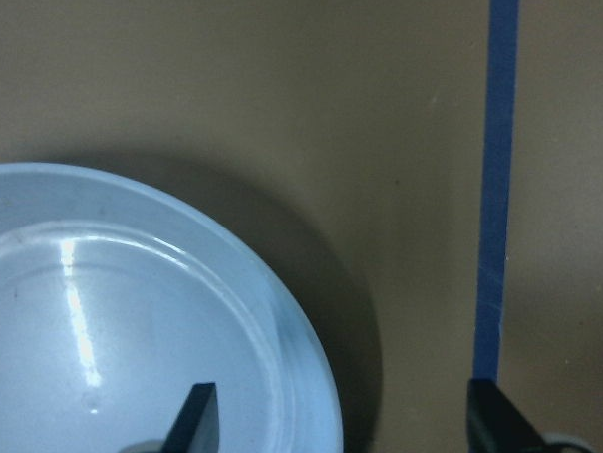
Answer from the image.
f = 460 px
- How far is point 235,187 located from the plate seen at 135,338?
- 0.071 meters
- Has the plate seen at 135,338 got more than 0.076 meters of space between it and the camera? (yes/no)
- Yes
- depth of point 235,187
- 0.171 meters
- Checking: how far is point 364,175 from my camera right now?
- 0.169 meters
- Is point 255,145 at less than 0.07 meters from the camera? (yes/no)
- No
